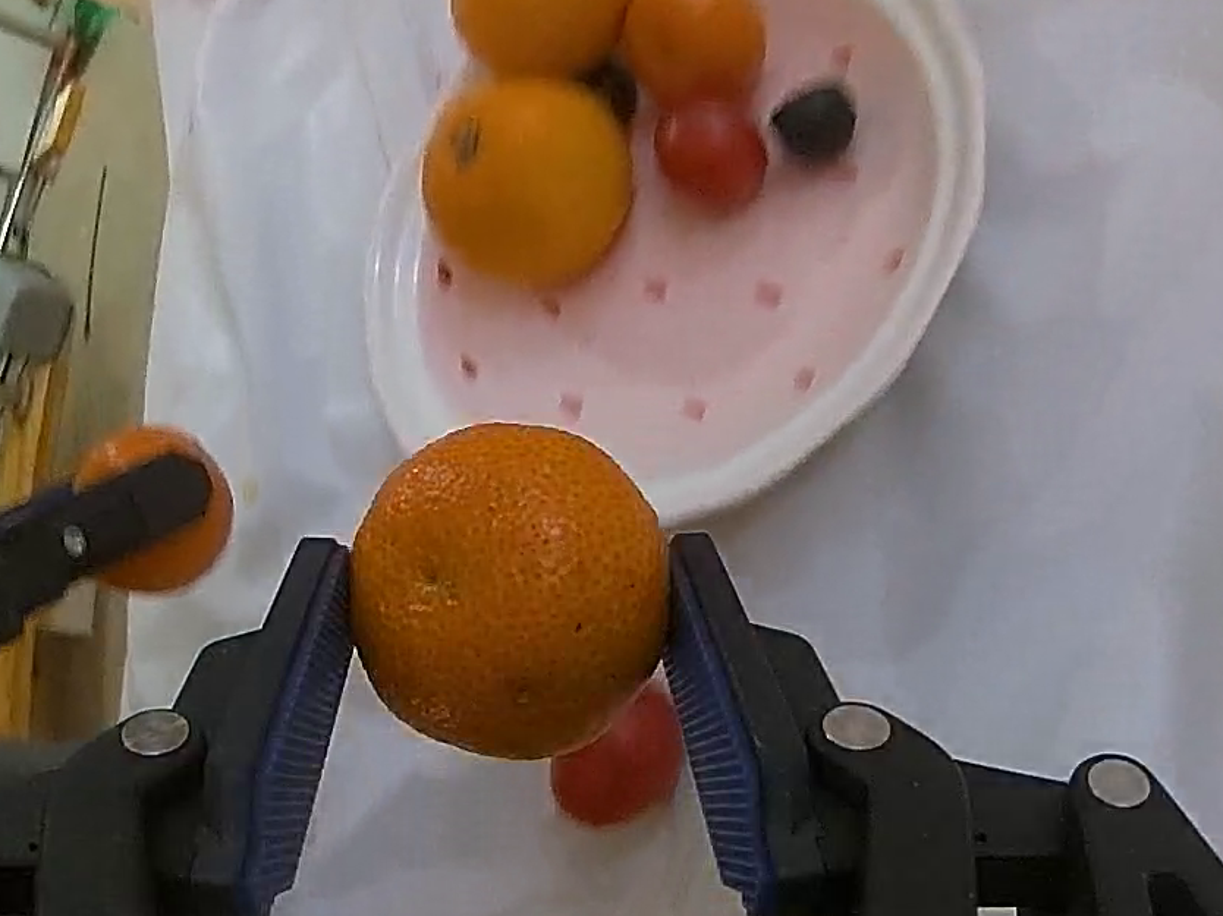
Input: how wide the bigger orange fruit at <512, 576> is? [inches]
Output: roughly 1.5 inches
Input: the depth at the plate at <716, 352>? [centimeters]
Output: roughly 23.8 centimeters
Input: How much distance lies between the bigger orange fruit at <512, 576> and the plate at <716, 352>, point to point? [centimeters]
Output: roughly 15.0 centimeters
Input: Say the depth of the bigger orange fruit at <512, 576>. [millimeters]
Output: roughly 101 millimeters
